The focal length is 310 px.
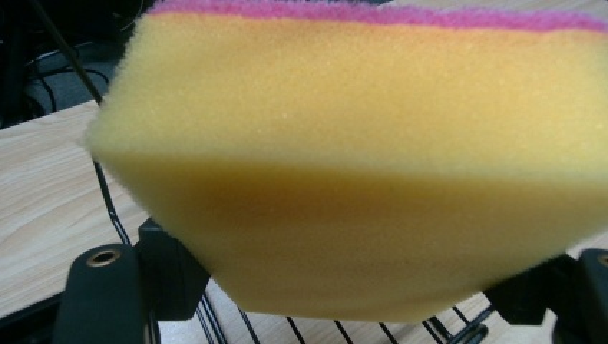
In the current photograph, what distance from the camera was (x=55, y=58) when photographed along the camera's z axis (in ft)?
4.586

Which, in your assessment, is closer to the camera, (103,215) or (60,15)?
(103,215)

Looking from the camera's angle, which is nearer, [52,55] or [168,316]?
[168,316]

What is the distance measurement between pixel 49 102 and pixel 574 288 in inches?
63.06

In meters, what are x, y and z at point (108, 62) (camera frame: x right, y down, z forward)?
(-0.867, -0.487, 1.373)

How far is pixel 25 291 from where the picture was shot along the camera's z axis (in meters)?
0.185

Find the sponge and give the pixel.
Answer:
[359,156]

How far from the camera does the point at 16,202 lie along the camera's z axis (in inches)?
8.76

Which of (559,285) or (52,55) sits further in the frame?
(52,55)

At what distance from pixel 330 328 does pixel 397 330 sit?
0.125ft

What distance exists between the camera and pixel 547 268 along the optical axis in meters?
0.071

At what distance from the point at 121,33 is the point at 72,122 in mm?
1252

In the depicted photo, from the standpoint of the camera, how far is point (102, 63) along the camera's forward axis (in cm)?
136.9

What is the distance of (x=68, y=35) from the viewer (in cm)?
133.9

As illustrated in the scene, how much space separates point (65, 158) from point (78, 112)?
0.180ft

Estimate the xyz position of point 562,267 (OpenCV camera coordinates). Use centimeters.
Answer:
(5.9, 2.2, 6.9)

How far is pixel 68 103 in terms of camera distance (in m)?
1.227

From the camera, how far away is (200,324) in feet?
0.576
